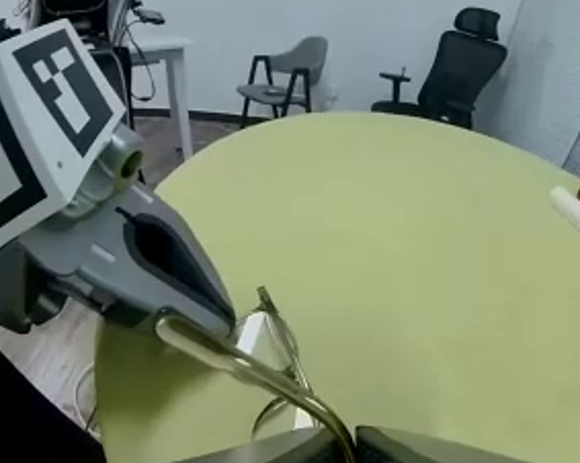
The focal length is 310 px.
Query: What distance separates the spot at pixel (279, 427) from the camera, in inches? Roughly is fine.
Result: about 7 inches
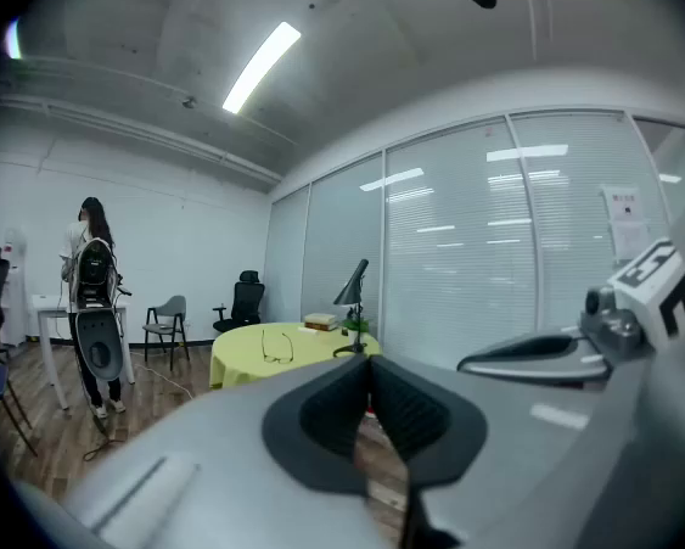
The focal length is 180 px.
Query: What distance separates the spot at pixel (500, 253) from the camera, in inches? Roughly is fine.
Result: about 36 inches
